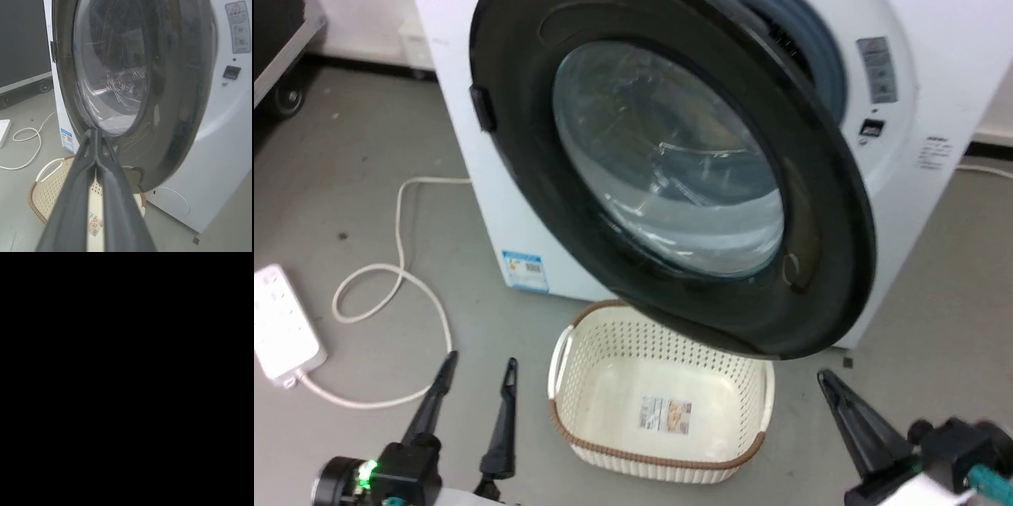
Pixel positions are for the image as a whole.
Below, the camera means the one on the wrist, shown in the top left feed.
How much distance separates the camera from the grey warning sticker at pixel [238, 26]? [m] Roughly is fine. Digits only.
0.31
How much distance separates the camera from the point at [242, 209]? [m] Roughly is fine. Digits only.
0.68
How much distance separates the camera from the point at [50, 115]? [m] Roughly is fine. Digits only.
1.08
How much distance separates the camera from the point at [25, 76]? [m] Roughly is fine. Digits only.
1.10
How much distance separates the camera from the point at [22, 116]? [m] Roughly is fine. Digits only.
1.04
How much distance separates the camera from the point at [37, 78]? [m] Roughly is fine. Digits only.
1.21
